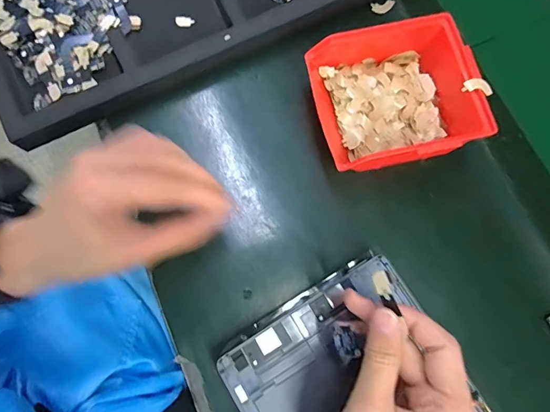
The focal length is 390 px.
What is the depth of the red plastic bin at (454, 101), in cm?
36.7
